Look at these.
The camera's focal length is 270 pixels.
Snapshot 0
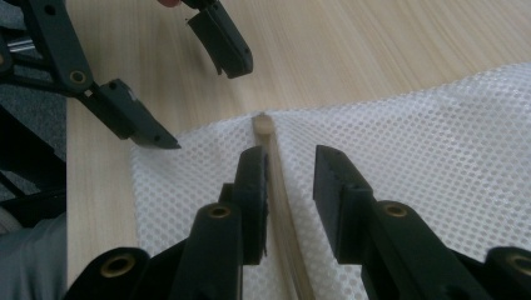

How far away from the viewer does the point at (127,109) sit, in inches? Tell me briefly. Its depth is about 4 inches.
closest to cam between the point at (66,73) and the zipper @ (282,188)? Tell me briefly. The point at (66,73) is closer.
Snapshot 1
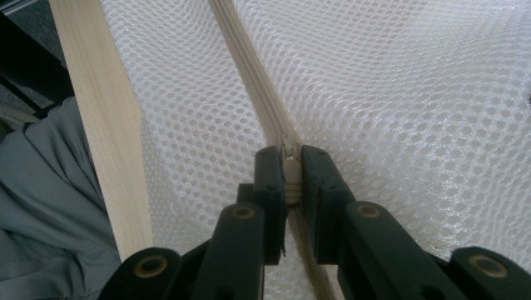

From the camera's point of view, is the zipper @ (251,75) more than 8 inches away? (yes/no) no
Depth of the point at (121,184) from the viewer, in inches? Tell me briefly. About 6 inches from the camera.
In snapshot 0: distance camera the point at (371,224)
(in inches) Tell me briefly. I'd say 3 inches.
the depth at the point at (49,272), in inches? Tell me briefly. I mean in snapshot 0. Roughly 8 inches.
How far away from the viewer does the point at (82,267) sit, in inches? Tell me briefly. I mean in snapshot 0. I'd say 6 inches.
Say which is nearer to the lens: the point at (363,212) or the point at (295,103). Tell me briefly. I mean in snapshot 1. Going with the point at (363,212).
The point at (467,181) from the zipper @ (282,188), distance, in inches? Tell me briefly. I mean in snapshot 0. They're about 4 inches apart.
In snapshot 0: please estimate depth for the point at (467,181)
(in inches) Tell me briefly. The depth is 6 inches.
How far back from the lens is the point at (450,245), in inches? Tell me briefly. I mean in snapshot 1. I'd say 4 inches.
